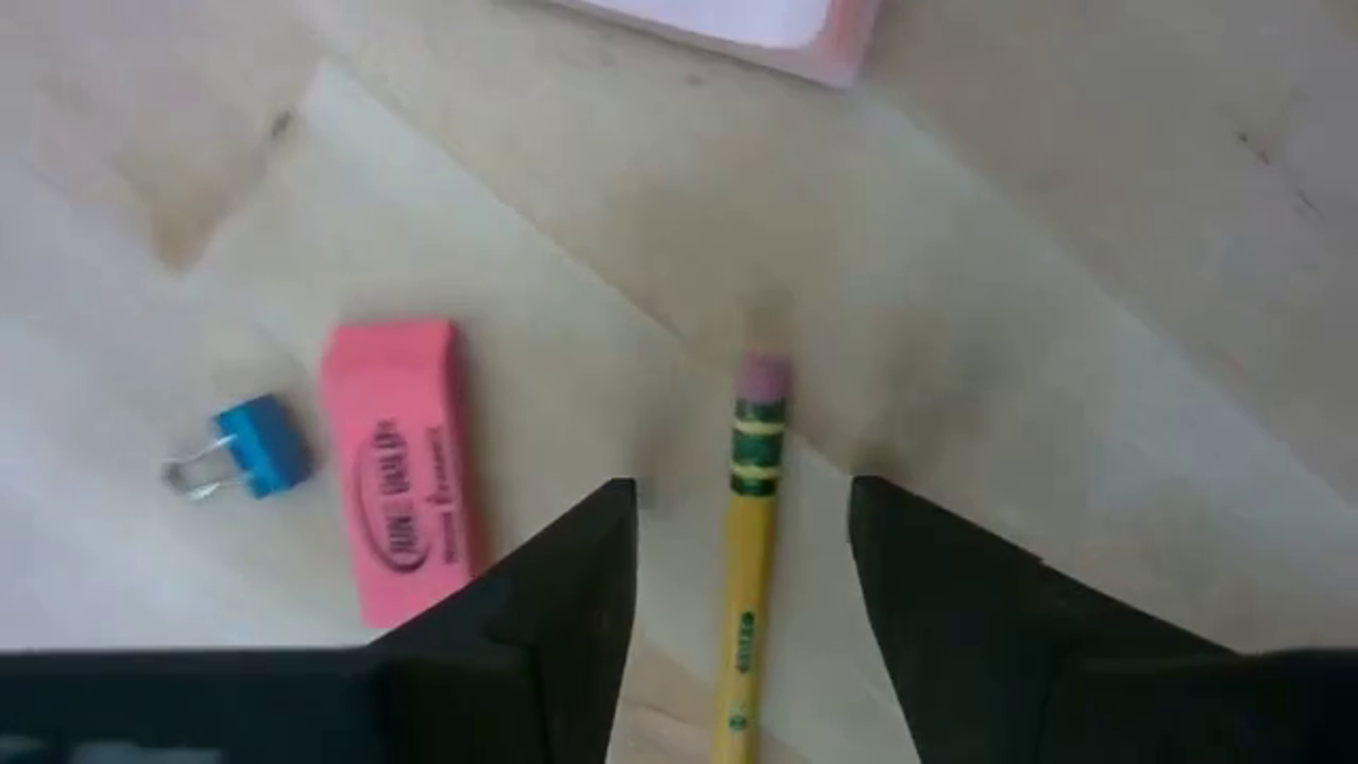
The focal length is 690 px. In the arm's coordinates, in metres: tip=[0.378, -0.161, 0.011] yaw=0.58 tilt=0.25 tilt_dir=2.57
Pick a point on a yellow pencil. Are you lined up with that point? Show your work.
Yellow pencil: at (747, 574)
Going straight down, the gripper lands at: (748, 508)
Gap right in the image ≈ 0.000 m
Gap up in the image ≈ -0.009 m
Image right, in the arm's axes = (cos(yaw), sin(yaw)) = (cos(0.58), sin(0.58)) = (0.836, 0.548)
Image up, in the arm's axes = (-sin(yaw), cos(yaw)) = (-0.548, 0.836)
Move = gap right × image right + gap up × image up = 0.000 × (0.836, 0.548) + (-0.009) × (-0.548, 0.836) = (0.005, -0.008) m
New position = tip + move = (0.378, -0.161) + (0.005, -0.008) = (0.383, -0.169) m
Length of the move = √(0.005² + (-0.008)²) = 0.009 m
Lined up (within 0.02 m)? 0.009 < 0.02, so yes
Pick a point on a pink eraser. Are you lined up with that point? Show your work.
Pink eraser: at (393, 495)
Going straight down, the gripper lands at: (748, 508)
Gap right in the image ≈ -0.054 m
Gap up in the image ≈ 0.003 m
Image right, in the arm's axes = (cos(yaw), sin(yaw)) = (cos(0.58), sin(0.58)) = (0.836, 0.548)
Image up, in the arm's axes = (-sin(yaw), cos(yaw)) = (-0.548, 0.836)
Move = gap right × image right + gap up × image up = -0.054 × (0.836, 0.548) + 0.003 × (-0.548, 0.836) = (-0.047, -0.027) m
New position = tip + move = (0.378, -0.161) + (-0.047, -0.027) = (0.331, -0.188) m
Length of the move = √((-0.047)² + (-0.027)²) = 0.054 m
Lined up (within 0.02 m)? 0.054 ≥ 0.02, so no
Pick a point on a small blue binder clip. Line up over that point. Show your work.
Small blue binder clip: at (230, 450)
Going straight down, the gripper lands at: (748, 508)
Gap right in the image ≈ -0.083 m
Gap up in the image ≈ 0.010 m
Image right, in the arm's axes = (cos(yaw), sin(yaw)) = (cos(0.58), sin(0.58)) = (0.836, 0.548)
Image up, in the arm's axes = (-sin(yaw), cos(yaw)) = (-0.548, 0.836)
Move = gap right × image right + gap up × image up = -0.083 × (0.836, 0.548) + 0.010 × (-0.548, 0.836) = (-0.075, -0.037) m
New position = tip + move = (0.378, -0.161) + (-0.075, -0.037) = (0.303, -0.198) m
Length of the move = √((-0.075)² + (-0.037)²) = 0.084 m
Already lined up (within 0.02 m)? 0.084 ≥ 0.02, so no
